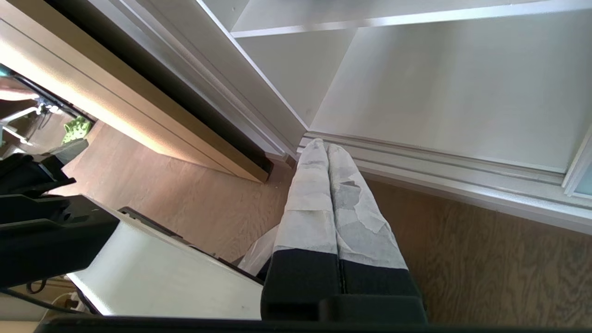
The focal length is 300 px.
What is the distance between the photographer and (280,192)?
1119 millimetres

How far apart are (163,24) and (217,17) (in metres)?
0.132

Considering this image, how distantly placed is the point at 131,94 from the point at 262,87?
0.358m

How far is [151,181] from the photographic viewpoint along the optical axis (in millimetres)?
1541

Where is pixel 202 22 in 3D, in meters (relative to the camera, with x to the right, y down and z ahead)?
(-0.221, -0.345, 0.708)

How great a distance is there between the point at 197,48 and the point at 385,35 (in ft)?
2.280

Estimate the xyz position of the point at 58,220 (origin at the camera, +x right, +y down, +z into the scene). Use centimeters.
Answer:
(-20.8, 4.7, 25.9)

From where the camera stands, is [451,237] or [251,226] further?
[251,226]

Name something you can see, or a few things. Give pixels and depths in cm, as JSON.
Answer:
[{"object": "floor", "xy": [485, 259], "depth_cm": 73.3}]

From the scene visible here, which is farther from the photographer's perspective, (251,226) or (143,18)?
(251,226)

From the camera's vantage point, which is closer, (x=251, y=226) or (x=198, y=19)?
(x=198, y=19)

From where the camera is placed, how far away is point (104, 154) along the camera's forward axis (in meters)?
1.905

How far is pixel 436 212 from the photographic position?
82.6cm

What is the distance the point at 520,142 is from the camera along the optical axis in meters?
0.731

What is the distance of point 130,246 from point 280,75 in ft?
2.504

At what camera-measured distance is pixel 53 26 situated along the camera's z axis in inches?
23.78

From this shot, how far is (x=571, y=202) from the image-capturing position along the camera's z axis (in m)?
0.642

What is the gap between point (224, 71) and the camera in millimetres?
788
